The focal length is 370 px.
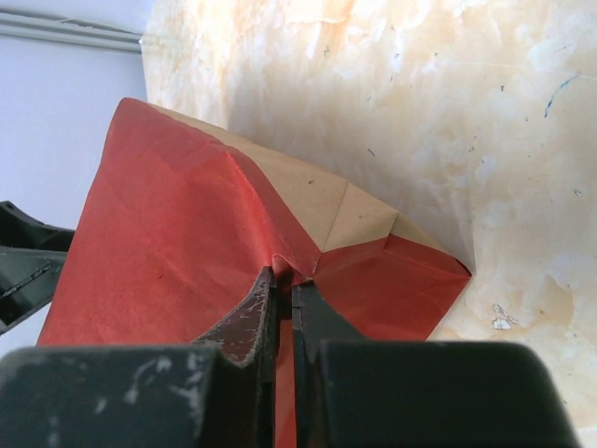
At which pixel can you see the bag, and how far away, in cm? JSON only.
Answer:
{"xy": [169, 234], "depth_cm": 20.6}

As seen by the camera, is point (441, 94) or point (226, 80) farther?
point (226, 80)

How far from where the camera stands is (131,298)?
209mm

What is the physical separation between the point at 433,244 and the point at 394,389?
0.170 m

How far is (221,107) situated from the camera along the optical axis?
1.351ft

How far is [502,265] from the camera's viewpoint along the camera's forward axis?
0.546 feet

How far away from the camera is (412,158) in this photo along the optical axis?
20.1 centimetres

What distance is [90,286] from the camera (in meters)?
0.239

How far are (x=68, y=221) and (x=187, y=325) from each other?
2.110 feet

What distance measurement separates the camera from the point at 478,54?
0.164 m

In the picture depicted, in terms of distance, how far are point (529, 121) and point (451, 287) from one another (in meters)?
0.081

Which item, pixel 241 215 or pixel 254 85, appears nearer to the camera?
pixel 241 215

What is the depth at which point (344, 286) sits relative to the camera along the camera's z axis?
0.486ft

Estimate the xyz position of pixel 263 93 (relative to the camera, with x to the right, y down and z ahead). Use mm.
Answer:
(-32, -121, 330)

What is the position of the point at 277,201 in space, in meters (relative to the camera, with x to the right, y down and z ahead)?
(-0.009, -0.012, 0.163)

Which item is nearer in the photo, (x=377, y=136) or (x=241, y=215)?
(x=241, y=215)

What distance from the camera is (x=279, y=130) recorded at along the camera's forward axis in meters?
0.314

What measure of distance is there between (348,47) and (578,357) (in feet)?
0.675
